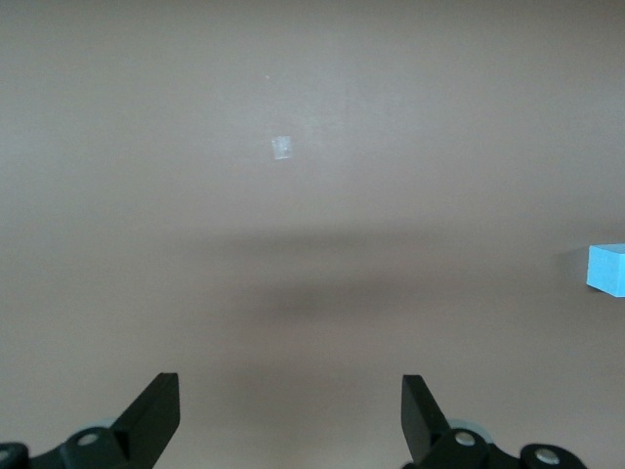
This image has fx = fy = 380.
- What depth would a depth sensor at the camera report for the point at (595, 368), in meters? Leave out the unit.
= 0.574
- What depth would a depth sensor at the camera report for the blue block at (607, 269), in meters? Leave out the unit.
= 0.514
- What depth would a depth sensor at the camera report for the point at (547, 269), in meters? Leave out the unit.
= 0.544
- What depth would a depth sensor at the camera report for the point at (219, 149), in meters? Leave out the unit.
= 0.517
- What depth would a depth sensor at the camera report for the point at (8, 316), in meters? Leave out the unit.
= 0.570
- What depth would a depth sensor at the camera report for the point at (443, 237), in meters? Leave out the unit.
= 0.537
